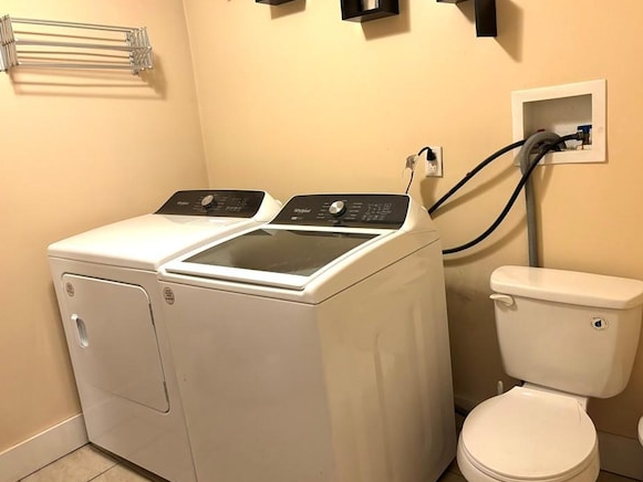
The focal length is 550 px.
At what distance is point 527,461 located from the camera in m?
1.38

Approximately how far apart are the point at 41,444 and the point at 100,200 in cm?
100

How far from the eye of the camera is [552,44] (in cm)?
164

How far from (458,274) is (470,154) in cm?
45

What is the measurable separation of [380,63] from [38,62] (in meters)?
1.28

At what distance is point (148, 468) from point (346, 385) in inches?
40.6

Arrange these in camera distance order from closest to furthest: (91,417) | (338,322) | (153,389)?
1. (338,322)
2. (153,389)
3. (91,417)

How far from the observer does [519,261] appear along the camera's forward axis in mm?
1862

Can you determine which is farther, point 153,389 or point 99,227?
point 99,227

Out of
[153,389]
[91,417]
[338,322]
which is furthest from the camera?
[91,417]

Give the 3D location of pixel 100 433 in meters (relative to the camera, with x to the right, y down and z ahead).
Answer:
(-0.88, 0.77, 2.20)

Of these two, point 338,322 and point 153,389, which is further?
point 153,389

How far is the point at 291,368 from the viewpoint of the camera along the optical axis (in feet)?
4.66

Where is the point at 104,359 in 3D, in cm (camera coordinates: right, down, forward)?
(-79, 44, 202)

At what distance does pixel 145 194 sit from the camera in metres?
2.47

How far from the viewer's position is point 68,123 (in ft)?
7.16

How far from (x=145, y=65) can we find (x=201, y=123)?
1.29 feet

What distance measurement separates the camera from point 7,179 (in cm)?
202

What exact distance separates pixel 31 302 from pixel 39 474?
0.67 meters

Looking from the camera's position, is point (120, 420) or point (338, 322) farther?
point (120, 420)

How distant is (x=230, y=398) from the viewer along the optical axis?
1605mm

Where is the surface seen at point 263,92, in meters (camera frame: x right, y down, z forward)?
(-0.25, -0.65, 2.40)

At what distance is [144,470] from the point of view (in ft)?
6.96
